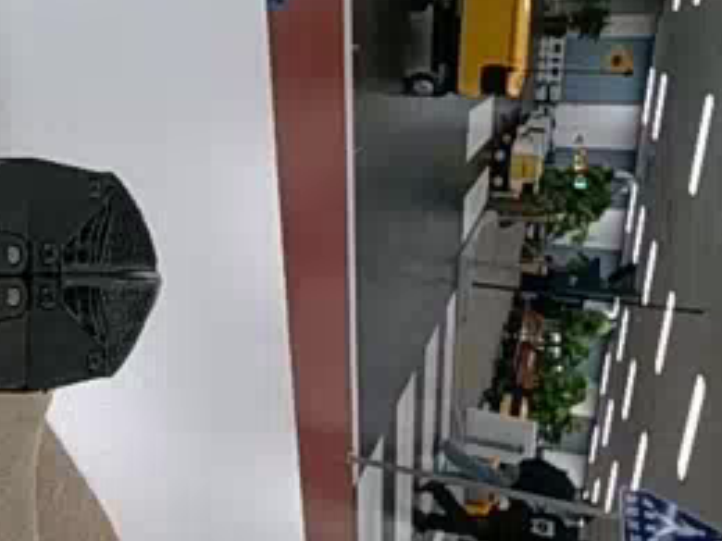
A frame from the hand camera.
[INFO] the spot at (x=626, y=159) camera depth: 47.0 ft
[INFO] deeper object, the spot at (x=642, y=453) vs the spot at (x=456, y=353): the spot at (x=642, y=453)
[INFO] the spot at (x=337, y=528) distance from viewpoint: 11.9 ft
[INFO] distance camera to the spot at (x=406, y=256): 14.8 ft
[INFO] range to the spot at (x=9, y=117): 1.0 ft
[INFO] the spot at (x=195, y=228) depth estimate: 1.5 ft
